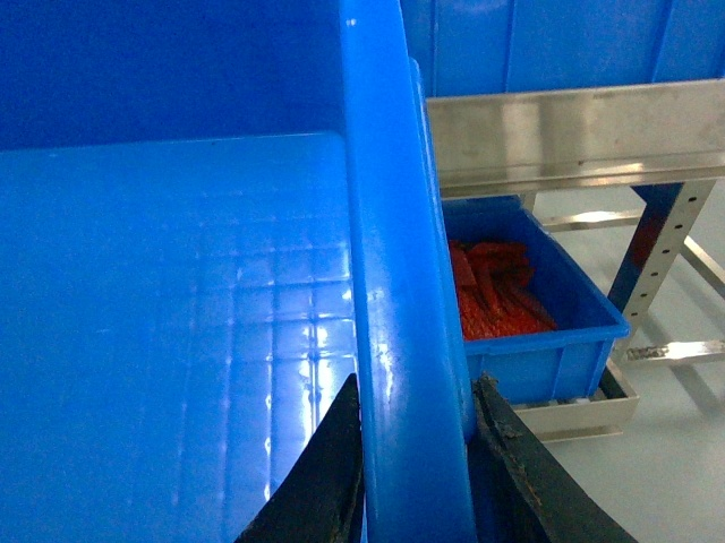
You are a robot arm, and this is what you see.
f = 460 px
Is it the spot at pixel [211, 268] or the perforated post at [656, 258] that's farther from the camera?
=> the perforated post at [656, 258]
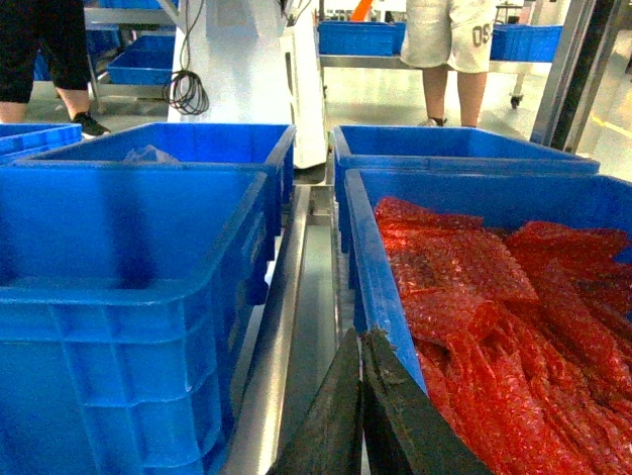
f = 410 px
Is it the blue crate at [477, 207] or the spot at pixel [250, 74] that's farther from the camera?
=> the spot at pixel [250, 74]
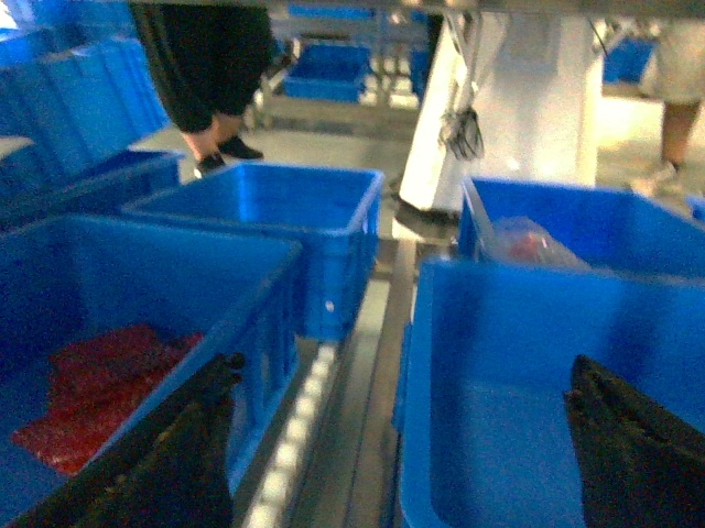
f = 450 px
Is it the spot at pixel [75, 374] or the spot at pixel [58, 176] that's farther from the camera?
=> the spot at pixel [58, 176]
